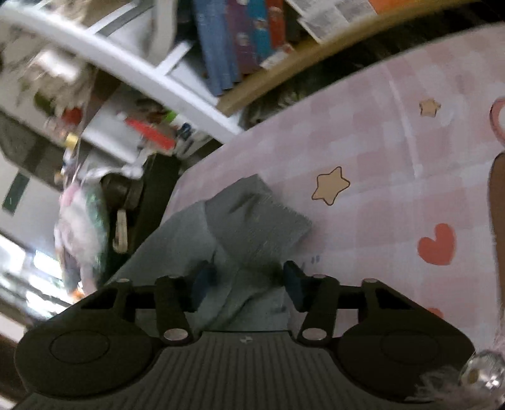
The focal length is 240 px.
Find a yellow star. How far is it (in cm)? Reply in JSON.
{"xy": [330, 185], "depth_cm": 18.3}
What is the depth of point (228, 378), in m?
0.041
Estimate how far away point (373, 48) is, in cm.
25.6
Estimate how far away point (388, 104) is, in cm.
16.5
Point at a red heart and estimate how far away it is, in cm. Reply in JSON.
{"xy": [437, 244], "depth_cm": 9.9}
